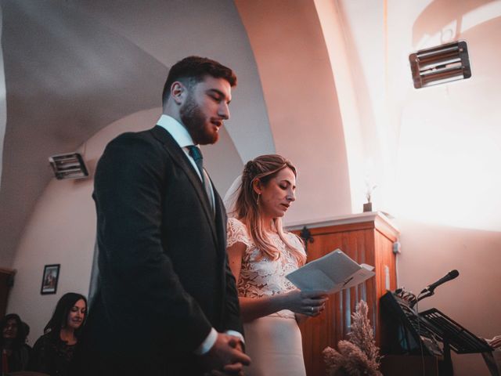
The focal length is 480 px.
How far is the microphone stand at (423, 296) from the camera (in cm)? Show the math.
Edge pixels: (410, 305), (434, 290)
Actual size parallel to the image plane ≈ 21.9 cm
Size in the image = sqrt((434 - 410)^2 + (305 - 290)^2) = 28 px
Distance = focal length * actual size / size in the image = 480 * 21.9 / 28 = 375.4 cm
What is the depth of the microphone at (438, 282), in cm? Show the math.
Edge pixels: (421, 293), (457, 270)
Actual size parallel to the image plane ≈ 29.7 cm
Size in the image = sqrt((457 - 421)^2 + (293 - 270)^2) = 43 px
Distance = focal length * actual size / size in the image = 480 * 29.7 / 43 = 331.5 cm
